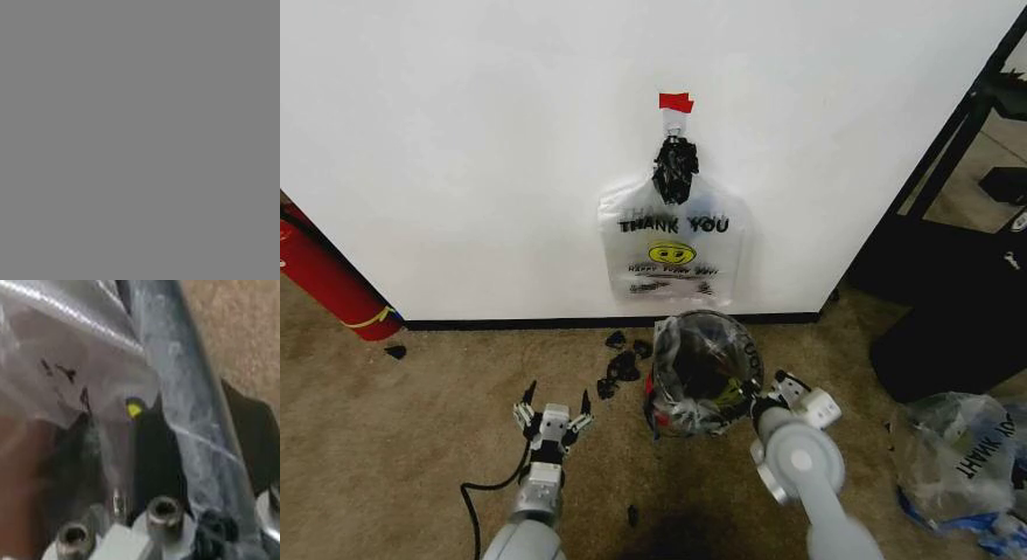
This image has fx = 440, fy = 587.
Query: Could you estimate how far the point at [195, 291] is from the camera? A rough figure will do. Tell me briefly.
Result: About 363 mm from the camera.
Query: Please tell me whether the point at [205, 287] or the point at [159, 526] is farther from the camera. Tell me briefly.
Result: Probably the point at [205, 287].
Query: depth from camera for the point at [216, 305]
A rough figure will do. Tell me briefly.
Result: That's 354 mm.
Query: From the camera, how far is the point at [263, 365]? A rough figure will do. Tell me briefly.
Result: Looks like 336 mm.
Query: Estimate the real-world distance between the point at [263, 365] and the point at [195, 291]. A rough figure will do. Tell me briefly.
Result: Close to 73 mm.
